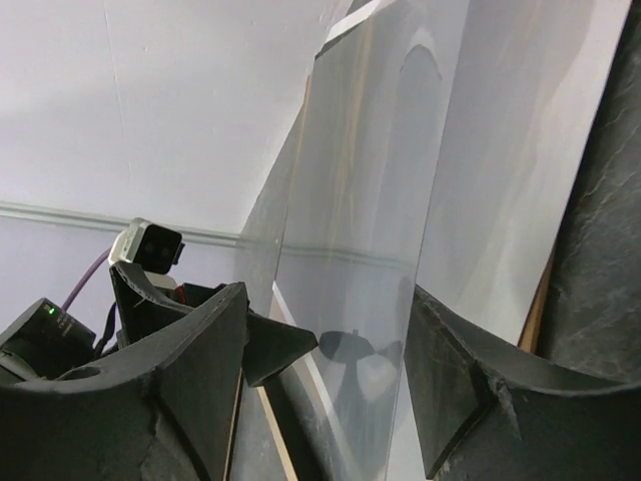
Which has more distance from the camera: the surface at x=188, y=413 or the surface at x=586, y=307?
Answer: The surface at x=586, y=307
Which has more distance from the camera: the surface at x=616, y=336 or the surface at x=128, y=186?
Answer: The surface at x=128, y=186
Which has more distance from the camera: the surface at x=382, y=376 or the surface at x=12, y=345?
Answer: The surface at x=12, y=345
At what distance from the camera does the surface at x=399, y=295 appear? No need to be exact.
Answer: 23 centimetres
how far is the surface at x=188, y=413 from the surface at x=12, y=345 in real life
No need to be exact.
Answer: 32 centimetres
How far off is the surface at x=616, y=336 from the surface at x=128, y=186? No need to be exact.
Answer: 90 centimetres
